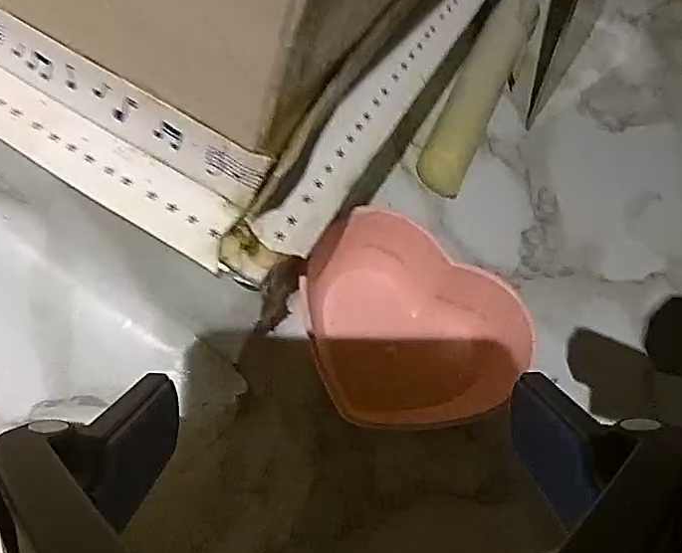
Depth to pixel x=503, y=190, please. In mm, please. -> 274
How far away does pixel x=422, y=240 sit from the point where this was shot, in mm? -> 230
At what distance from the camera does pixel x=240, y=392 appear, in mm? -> 212
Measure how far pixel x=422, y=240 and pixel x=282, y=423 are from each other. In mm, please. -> 70
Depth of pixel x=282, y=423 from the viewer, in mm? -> 213
